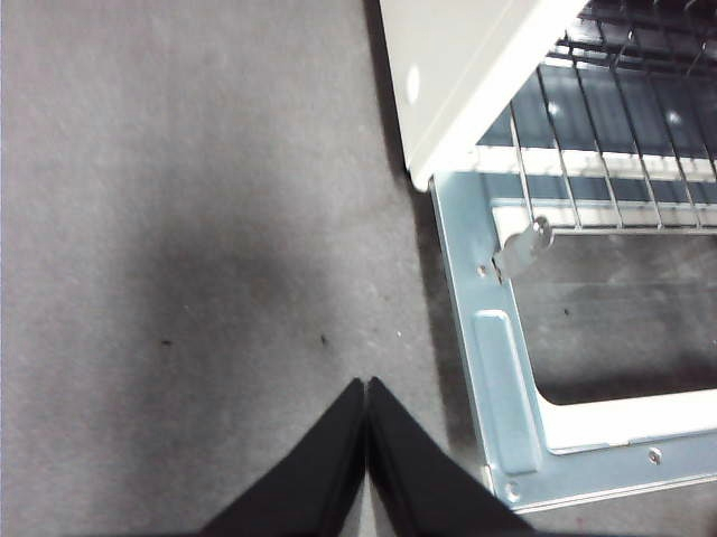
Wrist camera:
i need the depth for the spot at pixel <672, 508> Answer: Roughly 27.6 centimetres from the viewpoint.
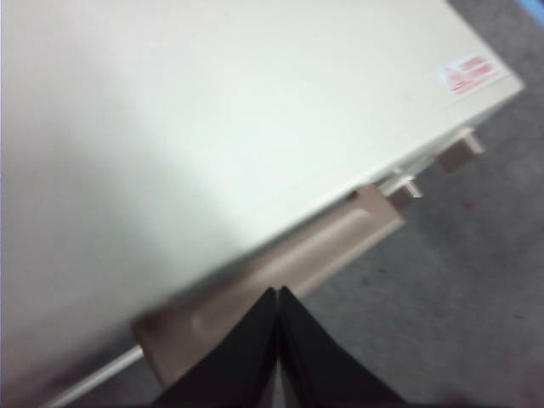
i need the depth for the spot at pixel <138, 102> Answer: Roughly 16.2 centimetres from the viewpoint.
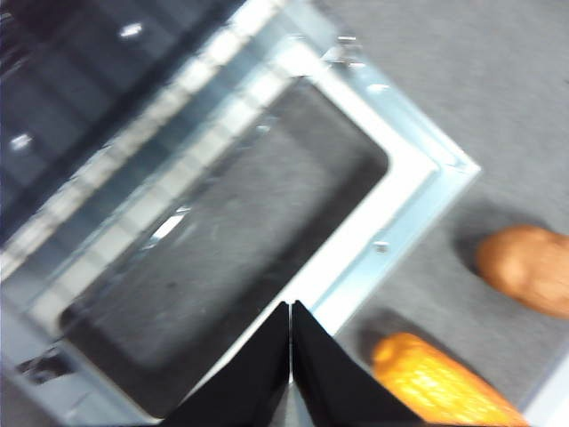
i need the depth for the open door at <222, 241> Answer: Roughly 29.4 centimetres from the viewpoint.
